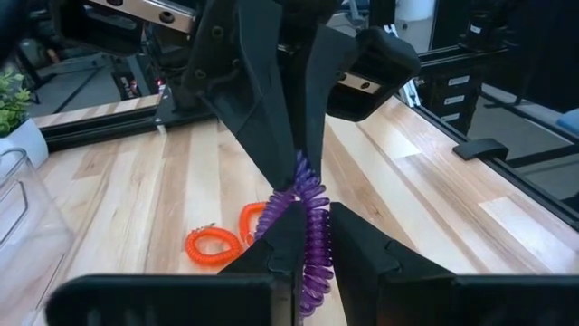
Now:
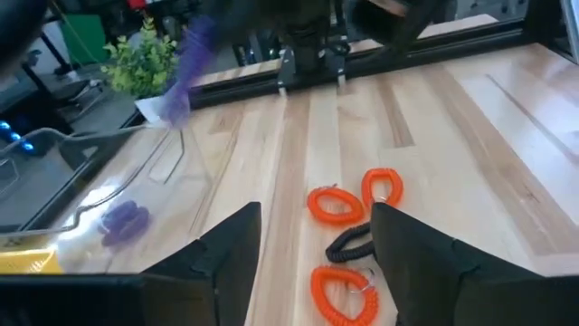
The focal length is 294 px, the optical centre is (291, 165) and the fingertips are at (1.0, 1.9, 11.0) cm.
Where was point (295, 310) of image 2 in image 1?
out of view
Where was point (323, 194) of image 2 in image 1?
[201, 235]
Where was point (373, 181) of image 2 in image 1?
[250, 216]
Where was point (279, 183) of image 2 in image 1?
[155, 229]
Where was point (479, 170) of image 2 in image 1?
[340, 195]
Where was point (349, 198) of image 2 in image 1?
[227, 236]
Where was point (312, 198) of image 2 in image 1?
[190, 241]
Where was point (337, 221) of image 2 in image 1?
[216, 261]
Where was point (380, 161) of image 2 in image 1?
[257, 195]
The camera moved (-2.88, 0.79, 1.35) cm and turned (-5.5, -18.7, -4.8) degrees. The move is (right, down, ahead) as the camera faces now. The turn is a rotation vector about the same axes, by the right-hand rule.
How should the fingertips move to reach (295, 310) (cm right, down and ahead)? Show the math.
In image 1: out of view, so can't triangulate
Depth ~ 23.7 cm
Right of the camera = (x - centre x) * depth / focal length = (295 - 291) * 23.7 / 294 = 0.3 cm
Down from the camera = (y - centre y) * depth / focal length = (310 - 165) * 23.7 / 294 = 11.7 cm
Offset = (right, down, depth) - fingertips = (0.3, 11.7, 23.7) - (1.0, 1.9, 11.0) = (-0.7, 9.8, 12.7) cm
Between the fingers? no
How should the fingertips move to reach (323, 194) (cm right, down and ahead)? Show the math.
In image 1: (201, 235)
Lens distortion: small
With the camera's turn undone = (201, 235) rotated by (5.5, 18.7, 4.8) degrees = (296, 200)
Shift in x = 296 - 323 = -27 px
Pixels from centre = 296 - 291 = 5 px
Depth = (focal length * move right - pixels from centre * move ahead) / shift = (294 * (-2.88) - 5 * 1.35) / (-27) = (-846.72 - 6.75) / (-27) = -853.47 / (-27) = 31.6 cm
Right of the camera = (x - centre x) * depth / focal length = (323 - 291) * 31.6 / 294 = 3.4 cm
Down from the camera = (y - centre y) * depth / focal length = (194 - 165) * 31.6 / 294 = 3.1 cm
Offset = (right, down, depth) - fingertips = (3.4, 3.1, 31.6) - (1.0, 1.9, 11.0) = (2.4, 1.2, 20.6) cm
Between the fingers? no
